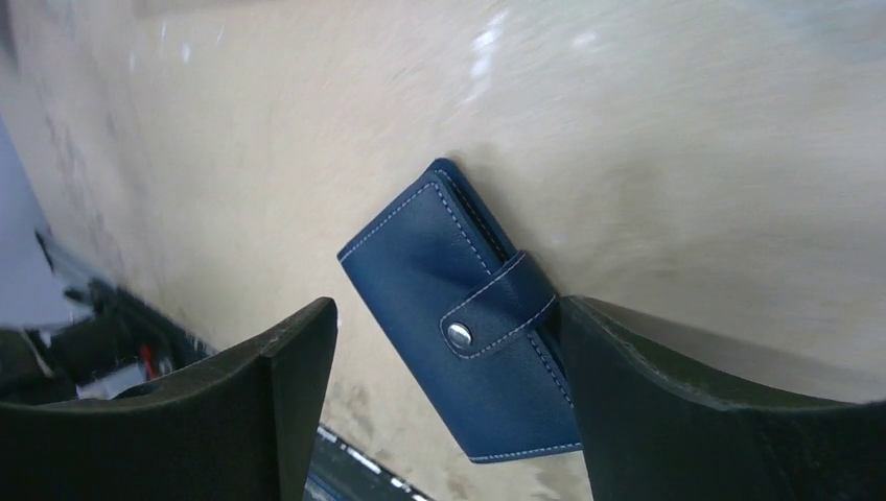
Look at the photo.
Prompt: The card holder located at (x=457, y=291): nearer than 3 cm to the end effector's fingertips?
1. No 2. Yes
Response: 2. Yes

